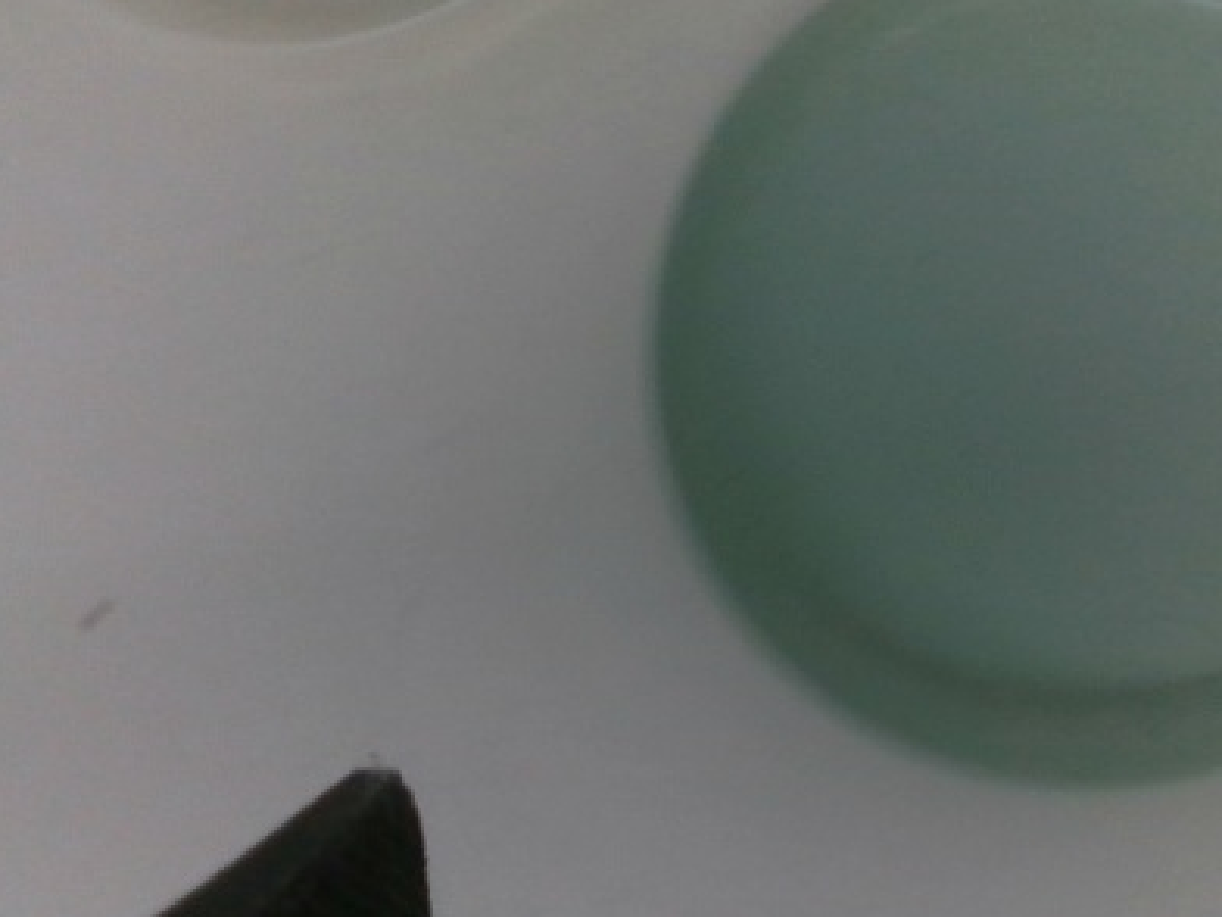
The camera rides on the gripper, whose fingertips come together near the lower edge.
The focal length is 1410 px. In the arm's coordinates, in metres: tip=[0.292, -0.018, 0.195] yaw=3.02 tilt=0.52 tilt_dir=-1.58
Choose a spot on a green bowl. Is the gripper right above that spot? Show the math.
Green bowl: pixel (1101, 338)
Going straight down, the gripper lands at: (862, 814)
Error right in the image ≈ 0.052 m
Error up in the image ≈ 0.100 m
Image right, in the arm's axes = (cos(yaw), sin(yaw)) = (cos(3.02), sin(3.02)) = (-0.993, 0.121)
Image up, in the arm's axes = (-sin(yaw), cos(yaw)) = (-0.121, -0.993)
Move = error right * image right + error up * image up = 0.052 * (-0.993, 0.121) + 0.100 * (-0.121, -0.993) = (-0.064, -0.093) m
New position = tip + move = (0.292, -0.018) + (-0.064, -0.093) = (0.228, -0.111) m
Distance to move = sqrt((-0.064)^2 + (-0.093)^2) = 0.113 m
Lined up (within 0.02 m)? 0.113 >= 0.02, so no
